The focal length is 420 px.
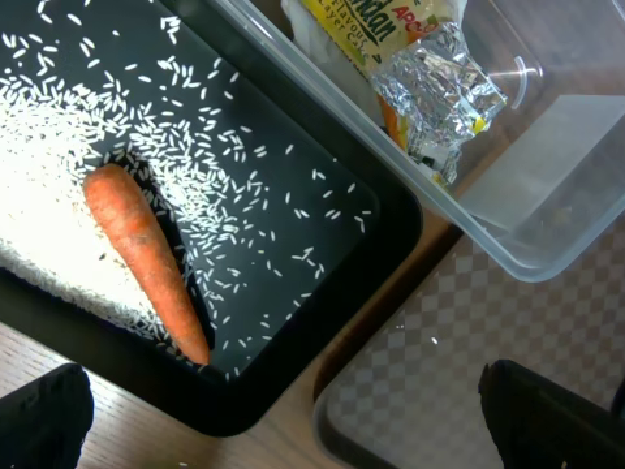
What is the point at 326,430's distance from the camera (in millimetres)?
314

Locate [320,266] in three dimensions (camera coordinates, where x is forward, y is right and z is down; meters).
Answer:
(0.277, 0.005, 0.021)

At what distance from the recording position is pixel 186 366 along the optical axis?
0.274 m

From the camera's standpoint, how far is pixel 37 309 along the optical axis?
0.231 m

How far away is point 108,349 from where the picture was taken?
0.805ft

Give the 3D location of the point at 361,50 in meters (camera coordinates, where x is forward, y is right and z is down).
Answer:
(0.224, 0.025, -0.097)

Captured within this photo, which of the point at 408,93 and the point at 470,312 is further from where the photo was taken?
the point at 470,312

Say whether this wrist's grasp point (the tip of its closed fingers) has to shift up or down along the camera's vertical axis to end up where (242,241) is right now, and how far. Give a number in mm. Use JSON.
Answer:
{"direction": "up", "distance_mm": 30}

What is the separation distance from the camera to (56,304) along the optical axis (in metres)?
0.240

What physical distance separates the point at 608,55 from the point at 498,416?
0.721ft

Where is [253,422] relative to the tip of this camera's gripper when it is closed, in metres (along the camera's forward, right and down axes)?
(0.160, -0.029, 0.081)

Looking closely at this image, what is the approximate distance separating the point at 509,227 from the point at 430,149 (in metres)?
0.064

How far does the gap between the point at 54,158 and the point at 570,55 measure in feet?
0.980

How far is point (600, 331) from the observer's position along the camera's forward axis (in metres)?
0.345

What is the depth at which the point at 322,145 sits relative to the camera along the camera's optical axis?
254mm

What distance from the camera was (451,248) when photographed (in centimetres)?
29.4

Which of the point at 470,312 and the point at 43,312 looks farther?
the point at 470,312

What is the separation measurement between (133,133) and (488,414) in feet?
0.705

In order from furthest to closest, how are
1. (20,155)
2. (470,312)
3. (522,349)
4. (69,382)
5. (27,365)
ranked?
(522,349) → (470,312) → (27,365) → (20,155) → (69,382)

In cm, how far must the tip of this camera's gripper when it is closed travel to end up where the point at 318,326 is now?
17.5

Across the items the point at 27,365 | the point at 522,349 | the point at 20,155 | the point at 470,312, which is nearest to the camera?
the point at 20,155

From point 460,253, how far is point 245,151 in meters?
0.161

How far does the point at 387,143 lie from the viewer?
6.56 inches

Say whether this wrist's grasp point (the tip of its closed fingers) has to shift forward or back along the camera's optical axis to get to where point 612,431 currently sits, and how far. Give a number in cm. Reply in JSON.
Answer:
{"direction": "back", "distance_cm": 2.8}

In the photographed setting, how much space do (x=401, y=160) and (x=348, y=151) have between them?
8.4 centimetres

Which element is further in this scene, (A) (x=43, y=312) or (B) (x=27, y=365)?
(B) (x=27, y=365)

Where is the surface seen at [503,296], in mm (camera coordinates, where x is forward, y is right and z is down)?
(315, 137, 45)
